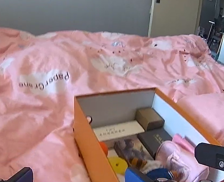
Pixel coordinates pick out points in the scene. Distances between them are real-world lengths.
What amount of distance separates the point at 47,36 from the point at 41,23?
2.959 feet

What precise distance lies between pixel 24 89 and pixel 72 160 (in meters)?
0.290

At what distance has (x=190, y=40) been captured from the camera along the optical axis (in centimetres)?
131.3

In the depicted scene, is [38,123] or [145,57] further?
[145,57]

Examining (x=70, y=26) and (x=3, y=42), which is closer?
(x=3, y=42)

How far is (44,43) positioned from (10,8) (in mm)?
1370

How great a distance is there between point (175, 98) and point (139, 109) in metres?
0.181

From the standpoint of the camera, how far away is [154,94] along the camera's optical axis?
49.9cm

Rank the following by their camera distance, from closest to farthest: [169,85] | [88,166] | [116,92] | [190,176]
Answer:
[190,176]
[88,166]
[116,92]
[169,85]

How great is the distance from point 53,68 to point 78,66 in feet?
0.285

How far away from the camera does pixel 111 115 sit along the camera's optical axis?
1.544 ft

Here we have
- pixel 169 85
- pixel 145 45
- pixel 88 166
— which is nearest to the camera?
pixel 88 166

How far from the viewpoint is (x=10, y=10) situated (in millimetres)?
1753

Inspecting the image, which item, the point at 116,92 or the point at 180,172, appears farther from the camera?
the point at 116,92

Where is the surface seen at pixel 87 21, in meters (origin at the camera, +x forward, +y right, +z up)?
(2.095, -0.238, 0.765)

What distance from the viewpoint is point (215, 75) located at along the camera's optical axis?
91.3 cm

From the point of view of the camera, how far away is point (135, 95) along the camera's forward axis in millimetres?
475

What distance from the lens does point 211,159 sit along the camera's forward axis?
0.660 feet

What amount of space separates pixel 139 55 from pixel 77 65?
0.429 metres

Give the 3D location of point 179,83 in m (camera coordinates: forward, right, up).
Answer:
(0.730, 0.256, 0.033)

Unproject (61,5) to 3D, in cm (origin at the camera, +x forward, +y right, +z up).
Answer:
(192.6, -48.9, 90.5)

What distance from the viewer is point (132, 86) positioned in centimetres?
68.4

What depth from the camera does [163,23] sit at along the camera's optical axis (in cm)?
231.0
